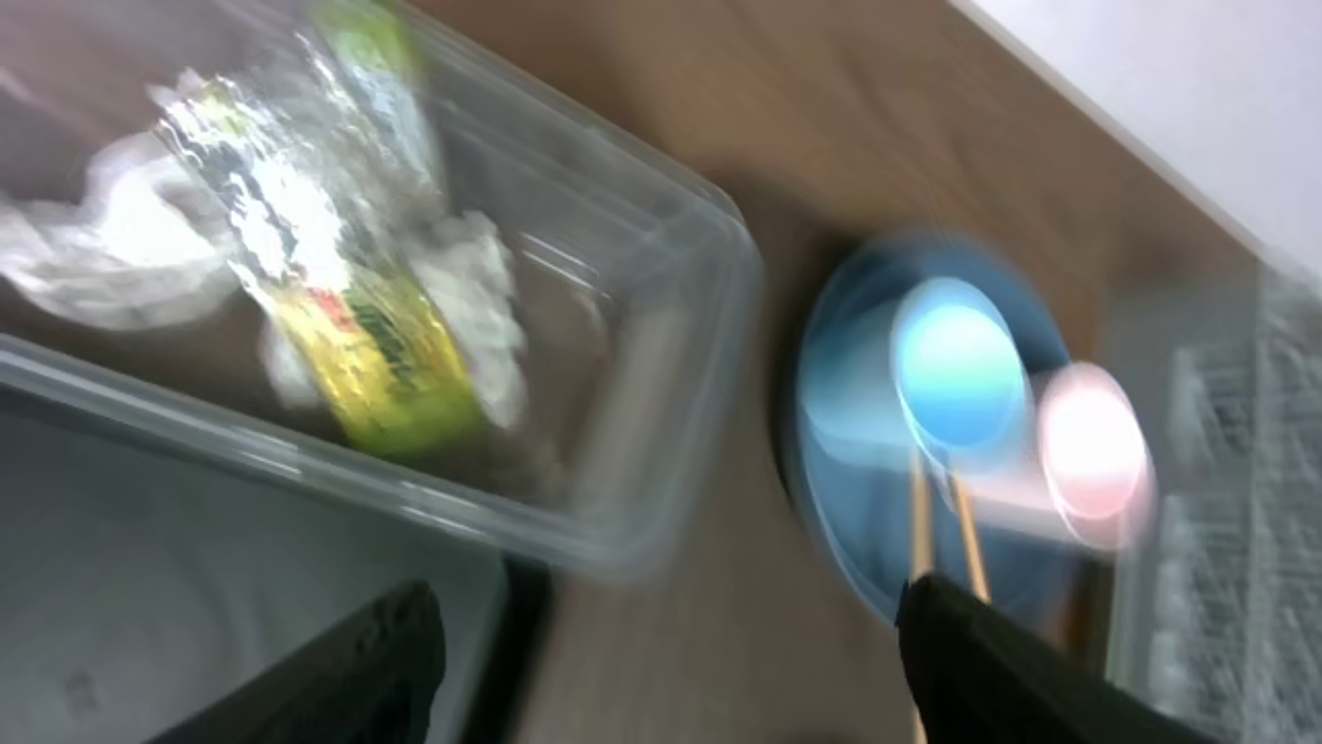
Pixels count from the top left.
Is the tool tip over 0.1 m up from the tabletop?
Yes.
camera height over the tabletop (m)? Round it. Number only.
0.29
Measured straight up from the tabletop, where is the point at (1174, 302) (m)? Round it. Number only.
0.05
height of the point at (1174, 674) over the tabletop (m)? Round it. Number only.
0.06
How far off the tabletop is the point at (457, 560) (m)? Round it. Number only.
0.00
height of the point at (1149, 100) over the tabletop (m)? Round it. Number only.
0.03
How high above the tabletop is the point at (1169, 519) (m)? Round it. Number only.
0.05
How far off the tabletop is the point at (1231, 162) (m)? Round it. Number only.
0.04
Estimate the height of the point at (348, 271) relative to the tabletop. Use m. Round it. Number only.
0.05
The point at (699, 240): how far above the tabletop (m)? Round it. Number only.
0.08
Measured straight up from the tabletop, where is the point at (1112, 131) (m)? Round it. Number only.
0.00
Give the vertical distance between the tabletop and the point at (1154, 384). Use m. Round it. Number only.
0.04
